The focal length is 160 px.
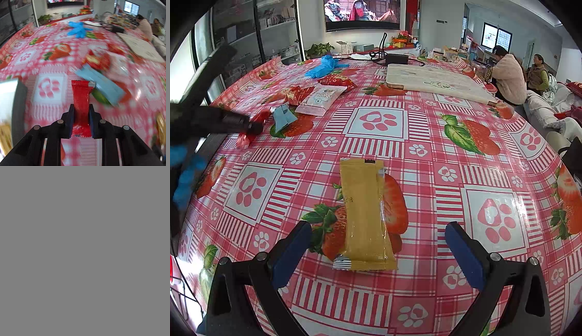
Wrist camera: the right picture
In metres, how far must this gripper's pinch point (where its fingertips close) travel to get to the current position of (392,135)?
0.094

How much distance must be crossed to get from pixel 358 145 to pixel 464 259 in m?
0.140

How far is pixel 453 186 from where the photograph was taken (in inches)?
5.22

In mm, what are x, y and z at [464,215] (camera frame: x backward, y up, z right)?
(-115, -32, 72)

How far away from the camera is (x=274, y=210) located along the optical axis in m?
0.118

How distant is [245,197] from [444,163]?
0.693 ft

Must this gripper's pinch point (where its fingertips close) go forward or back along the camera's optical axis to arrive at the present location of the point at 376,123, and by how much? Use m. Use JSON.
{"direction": "forward", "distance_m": 0.058}

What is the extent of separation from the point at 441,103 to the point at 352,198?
0.737 feet

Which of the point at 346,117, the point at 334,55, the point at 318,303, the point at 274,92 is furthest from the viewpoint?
the point at 334,55

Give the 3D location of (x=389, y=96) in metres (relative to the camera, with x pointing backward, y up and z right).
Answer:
(-0.239, 0.132, 0.019)

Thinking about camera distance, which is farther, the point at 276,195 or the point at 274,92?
the point at 274,92

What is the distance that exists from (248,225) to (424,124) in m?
0.226

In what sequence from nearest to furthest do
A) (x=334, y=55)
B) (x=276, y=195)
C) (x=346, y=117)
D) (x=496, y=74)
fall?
(x=276, y=195) < (x=346, y=117) < (x=496, y=74) < (x=334, y=55)

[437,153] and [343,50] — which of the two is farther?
[343,50]

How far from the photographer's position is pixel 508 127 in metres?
0.202

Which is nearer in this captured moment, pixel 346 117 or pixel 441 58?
pixel 346 117

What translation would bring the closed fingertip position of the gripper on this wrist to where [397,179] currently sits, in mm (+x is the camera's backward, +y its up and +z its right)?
(-9, 34, 16)

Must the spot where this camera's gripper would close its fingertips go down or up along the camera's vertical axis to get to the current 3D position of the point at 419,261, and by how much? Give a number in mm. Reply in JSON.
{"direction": "down", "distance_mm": 22}

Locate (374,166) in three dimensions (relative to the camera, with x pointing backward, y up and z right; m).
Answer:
(-0.133, 0.008, -0.002)

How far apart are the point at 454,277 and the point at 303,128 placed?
0.228m

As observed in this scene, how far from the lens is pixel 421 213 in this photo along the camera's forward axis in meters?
0.118

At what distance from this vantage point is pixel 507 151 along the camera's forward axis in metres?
0.163

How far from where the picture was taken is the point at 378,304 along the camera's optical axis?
0.078 metres

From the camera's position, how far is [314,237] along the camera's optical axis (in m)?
0.106

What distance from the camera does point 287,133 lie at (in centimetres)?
18.5

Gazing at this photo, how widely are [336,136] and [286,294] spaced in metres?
0.164

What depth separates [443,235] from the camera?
0.106m
